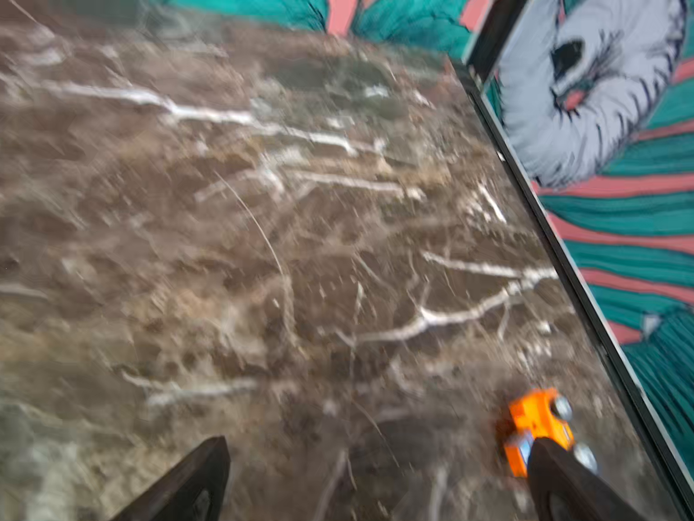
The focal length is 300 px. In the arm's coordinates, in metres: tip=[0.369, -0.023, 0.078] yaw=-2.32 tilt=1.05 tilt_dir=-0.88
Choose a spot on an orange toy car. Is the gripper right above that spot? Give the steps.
Orange toy car: pixel (537, 420)
Going straight down, the gripper lands at: (343, 466)
Gap right in the picture ≈ 0.100 m
Gap up in the picture ≈ 0.019 m
Picture right, in the arm's axes = (cos(yaw), sin(yaw)) = (cos(-2.32), sin(-2.32)) = (-0.681, -0.732)
Picture up, in the arm's axes = (-sin(yaw), cos(yaw)) = (0.732, -0.681)
Move = gap right × picture right + gap up × picture up = 0.100 × (-0.681, -0.732) + 0.019 × (0.732, -0.681) = (-0.054, -0.086) m
Target = tip + move = (0.369, -0.023) + (-0.054, -0.086) = (0.315, -0.109) m
Distance to move = √((-0.054)² + (-0.086)²) = 0.102 m
Lined up (within 0.02 m)? 0.102 ≥ 0.02, so no
